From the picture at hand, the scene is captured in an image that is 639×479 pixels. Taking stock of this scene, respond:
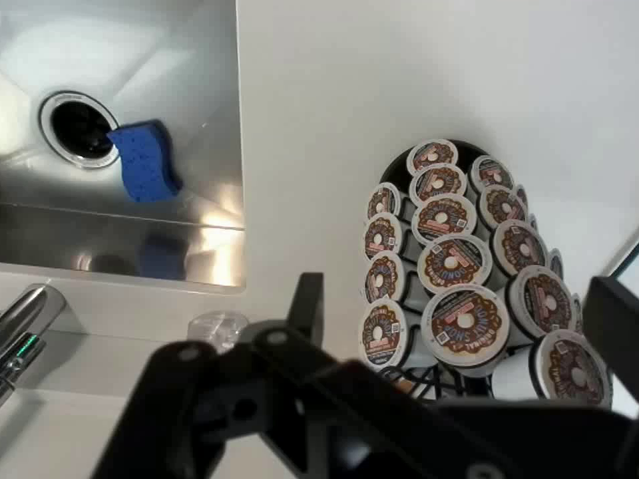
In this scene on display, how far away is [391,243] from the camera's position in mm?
402

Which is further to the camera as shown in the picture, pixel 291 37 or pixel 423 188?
pixel 291 37

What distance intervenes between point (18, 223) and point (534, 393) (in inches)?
33.36

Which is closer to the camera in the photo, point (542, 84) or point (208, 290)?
point (542, 84)

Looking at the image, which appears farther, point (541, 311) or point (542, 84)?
point (542, 84)

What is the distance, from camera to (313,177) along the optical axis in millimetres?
555

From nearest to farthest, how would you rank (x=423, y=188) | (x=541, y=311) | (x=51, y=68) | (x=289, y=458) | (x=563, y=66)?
(x=289, y=458)
(x=541, y=311)
(x=423, y=188)
(x=563, y=66)
(x=51, y=68)

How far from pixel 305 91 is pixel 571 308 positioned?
1.085ft

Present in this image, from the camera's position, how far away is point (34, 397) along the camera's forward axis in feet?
2.190

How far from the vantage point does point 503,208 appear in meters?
0.384

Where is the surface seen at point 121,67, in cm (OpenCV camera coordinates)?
(-27.3, -23.9, 70.6)

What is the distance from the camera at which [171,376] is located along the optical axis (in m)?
0.102

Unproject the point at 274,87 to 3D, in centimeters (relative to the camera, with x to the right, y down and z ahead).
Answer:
(-4.5, -15.5, 50.3)

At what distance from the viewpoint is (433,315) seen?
11.13 inches

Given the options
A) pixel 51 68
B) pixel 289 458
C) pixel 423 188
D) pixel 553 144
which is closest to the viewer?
pixel 289 458

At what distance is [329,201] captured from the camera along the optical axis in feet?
1.868

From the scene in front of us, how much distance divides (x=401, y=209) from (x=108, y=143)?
1.751 ft

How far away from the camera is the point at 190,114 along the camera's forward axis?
0.729 meters

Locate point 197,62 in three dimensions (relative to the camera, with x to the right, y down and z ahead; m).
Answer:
(-0.166, -0.243, 0.687)

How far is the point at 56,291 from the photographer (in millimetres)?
700

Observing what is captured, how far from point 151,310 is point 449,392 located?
0.508m

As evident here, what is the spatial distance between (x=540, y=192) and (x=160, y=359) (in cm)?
51.4

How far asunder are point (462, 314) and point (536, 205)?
0.324 m
